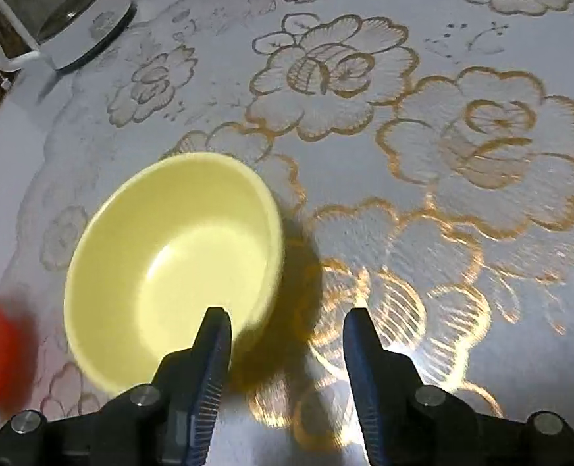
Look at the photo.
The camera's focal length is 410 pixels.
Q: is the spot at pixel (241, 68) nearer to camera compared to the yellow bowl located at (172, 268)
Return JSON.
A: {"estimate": false}
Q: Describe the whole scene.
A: A pale yellow, round-rimmed container sits on a grey surface decorated with shiny gold floral outlines. Two dark gripper fingers reach in from the bottom, with one overlapping the container. Parts of a red object and a pale, rounded object show at the left and upper-left edges.
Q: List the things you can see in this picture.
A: There is a yellow bowl or cup, a grey covering with a gold flower pattern, two black gripper fingers, part of a red object, and part of a pale object with a dark rim in the upper-left corner.
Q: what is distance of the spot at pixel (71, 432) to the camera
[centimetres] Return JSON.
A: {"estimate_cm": 7.1}
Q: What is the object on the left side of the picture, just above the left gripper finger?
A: It is a plain, pale yellow bowl or cup with a round opening.
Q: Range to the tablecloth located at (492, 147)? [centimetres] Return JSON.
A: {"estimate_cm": 17.9}
